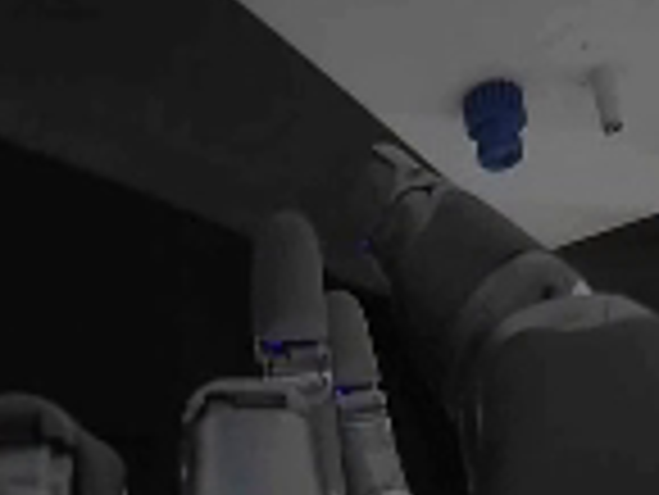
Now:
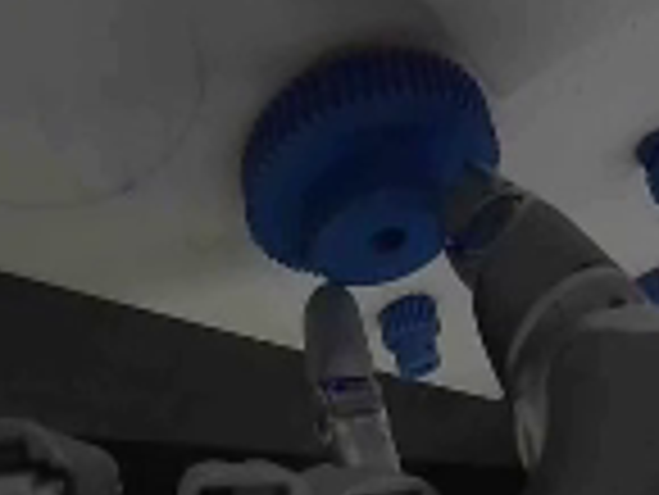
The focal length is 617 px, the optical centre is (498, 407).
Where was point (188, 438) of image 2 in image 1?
[229, 210]
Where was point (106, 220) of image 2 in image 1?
out of view
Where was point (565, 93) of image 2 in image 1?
out of view
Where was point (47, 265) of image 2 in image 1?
out of view
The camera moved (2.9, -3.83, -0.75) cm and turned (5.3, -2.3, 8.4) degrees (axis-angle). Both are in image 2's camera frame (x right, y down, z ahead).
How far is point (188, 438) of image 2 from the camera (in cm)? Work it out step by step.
Same point in image 1: (229, 210)
Lens distortion: too large to triangulate
Depth by eye ≈ 25.6 cm
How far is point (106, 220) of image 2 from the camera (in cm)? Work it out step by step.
Same point in image 1: out of view, so can't triangulate
Depth by eye ≈ 12.1 cm
